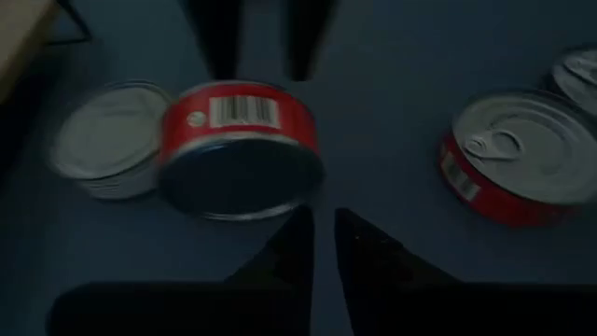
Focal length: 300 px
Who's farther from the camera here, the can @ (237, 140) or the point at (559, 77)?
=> The point at (559, 77).
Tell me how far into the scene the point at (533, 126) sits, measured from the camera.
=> Around 182 mm.
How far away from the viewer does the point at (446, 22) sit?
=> Around 291 mm.
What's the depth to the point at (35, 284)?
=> Around 173 mm.
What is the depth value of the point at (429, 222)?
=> Around 182 mm.
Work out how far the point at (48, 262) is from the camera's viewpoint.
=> Around 180 mm.
